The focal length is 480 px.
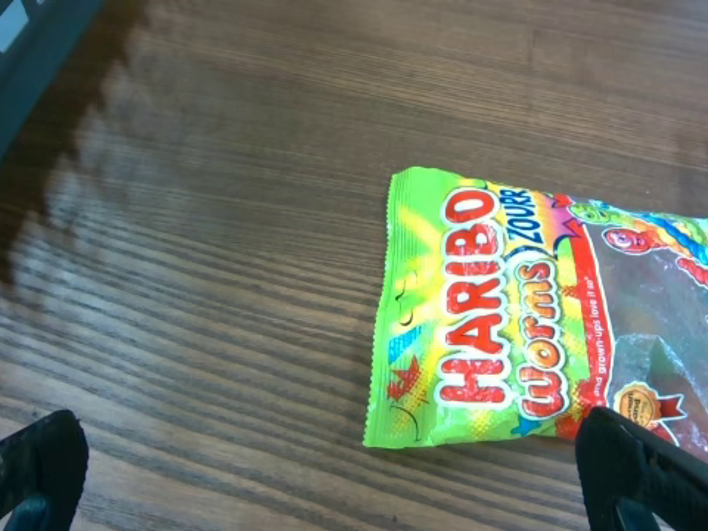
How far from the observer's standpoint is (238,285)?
0.722ft

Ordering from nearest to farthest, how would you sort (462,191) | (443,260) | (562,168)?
(443,260), (462,191), (562,168)

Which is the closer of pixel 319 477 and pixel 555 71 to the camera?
pixel 319 477

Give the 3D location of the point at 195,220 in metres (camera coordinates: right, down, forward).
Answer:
(-0.078, -0.022, 0.233)

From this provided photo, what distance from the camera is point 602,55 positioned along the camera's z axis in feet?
1.088

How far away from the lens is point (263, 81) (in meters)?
0.283

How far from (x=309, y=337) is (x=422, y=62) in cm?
19.7

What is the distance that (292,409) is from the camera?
0.197 m

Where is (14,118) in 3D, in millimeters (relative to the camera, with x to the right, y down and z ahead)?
(-171, -74, 232)

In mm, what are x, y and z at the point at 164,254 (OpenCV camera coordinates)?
(-90, -5, 223)

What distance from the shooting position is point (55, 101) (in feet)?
0.845

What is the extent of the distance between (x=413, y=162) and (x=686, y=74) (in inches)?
8.55

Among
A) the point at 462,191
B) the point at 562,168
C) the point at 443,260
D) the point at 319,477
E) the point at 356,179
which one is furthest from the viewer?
the point at 562,168

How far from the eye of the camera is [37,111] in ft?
0.829

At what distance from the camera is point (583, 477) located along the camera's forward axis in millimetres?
93

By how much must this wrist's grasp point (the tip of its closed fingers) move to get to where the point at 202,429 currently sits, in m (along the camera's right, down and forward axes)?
(-0.056, 0.032, 0.094)

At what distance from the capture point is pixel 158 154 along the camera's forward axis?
250mm

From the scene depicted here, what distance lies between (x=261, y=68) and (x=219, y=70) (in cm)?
2.5

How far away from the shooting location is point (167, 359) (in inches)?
7.89

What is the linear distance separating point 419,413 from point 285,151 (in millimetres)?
155

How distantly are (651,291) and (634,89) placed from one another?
0.183 m

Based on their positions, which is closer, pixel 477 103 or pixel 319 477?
pixel 319 477

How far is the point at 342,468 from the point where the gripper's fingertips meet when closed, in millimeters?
105

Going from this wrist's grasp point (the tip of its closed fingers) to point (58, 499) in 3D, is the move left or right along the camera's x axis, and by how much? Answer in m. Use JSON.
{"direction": "left", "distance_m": 0.048}

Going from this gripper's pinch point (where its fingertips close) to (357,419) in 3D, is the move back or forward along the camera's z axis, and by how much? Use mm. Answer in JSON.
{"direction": "forward", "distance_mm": 104}

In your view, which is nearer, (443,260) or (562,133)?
(443,260)

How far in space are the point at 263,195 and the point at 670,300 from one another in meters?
0.189
